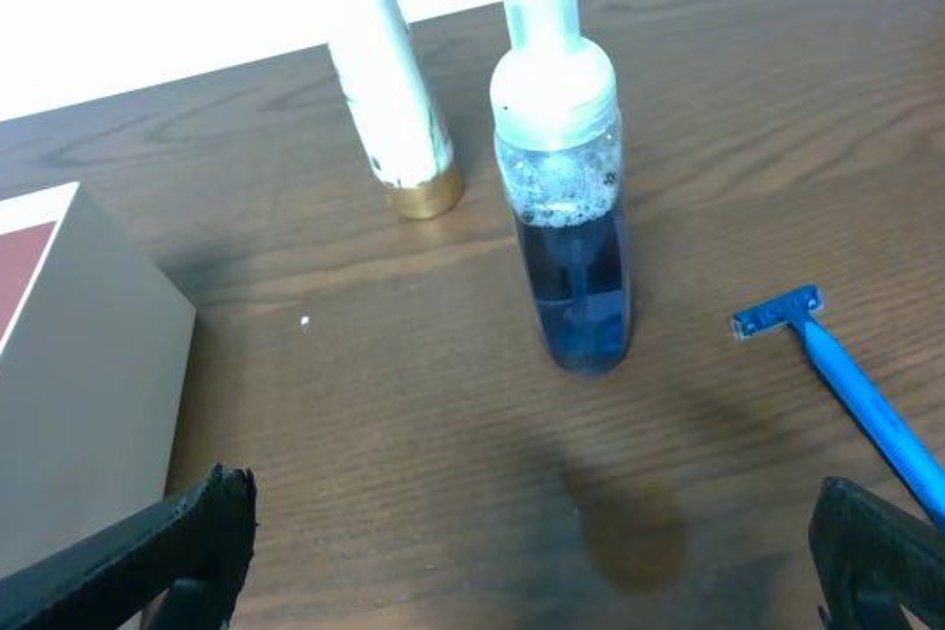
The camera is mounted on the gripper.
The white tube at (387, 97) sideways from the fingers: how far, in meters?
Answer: left by 0.07 m
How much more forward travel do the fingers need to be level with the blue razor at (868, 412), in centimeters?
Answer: 11 cm
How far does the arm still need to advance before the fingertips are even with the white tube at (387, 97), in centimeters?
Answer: 24 cm
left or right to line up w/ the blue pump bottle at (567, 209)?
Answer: right
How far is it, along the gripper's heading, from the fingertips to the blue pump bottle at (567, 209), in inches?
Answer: 4 in
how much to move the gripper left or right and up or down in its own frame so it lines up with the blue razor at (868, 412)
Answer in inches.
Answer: right by 5 in, then down by 2 in
